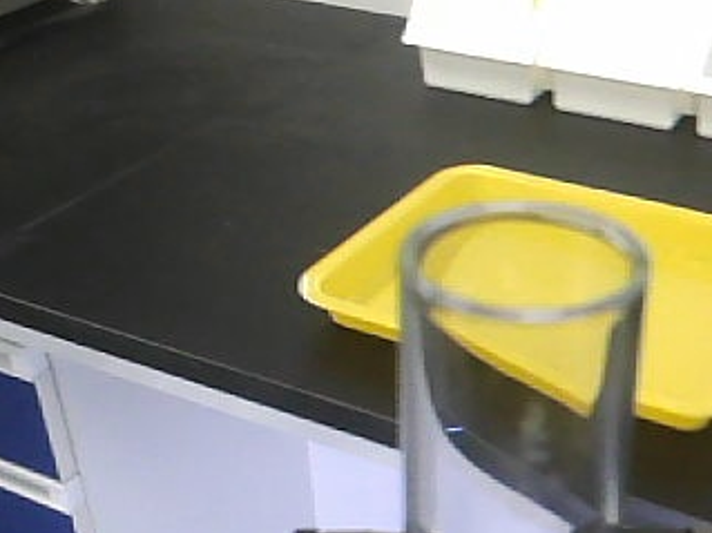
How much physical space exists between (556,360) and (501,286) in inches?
0.49

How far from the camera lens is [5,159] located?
1.120 meters

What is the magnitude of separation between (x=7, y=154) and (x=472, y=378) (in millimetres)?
1081

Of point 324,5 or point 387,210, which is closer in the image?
point 387,210

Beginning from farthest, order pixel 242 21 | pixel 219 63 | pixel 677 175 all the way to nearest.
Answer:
pixel 242 21 > pixel 219 63 > pixel 677 175

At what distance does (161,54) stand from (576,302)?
4.272ft

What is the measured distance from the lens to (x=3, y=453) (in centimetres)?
105.0

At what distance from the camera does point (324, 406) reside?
747mm

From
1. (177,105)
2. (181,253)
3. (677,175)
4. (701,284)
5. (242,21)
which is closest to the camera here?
(701,284)

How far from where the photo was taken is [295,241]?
0.938m

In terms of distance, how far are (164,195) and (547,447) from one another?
3.114 ft

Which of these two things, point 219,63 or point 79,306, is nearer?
point 79,306

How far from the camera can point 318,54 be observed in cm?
134.2

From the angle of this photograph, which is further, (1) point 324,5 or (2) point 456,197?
(1) point 324,5

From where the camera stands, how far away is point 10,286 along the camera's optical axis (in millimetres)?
909

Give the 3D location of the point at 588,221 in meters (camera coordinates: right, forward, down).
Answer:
(0.024, 0.113, -0.005)

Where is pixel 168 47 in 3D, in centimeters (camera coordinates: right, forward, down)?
(-22.2, 138.8, -26.3)

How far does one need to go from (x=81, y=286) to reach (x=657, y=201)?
1.607ft

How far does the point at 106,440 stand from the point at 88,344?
0.176 m

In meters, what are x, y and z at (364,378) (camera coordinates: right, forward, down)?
(0.006, 0.762, 0.077)

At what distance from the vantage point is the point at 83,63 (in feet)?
4.437

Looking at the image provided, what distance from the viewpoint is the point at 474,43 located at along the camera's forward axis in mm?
1168

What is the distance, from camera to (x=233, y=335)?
2.697ft
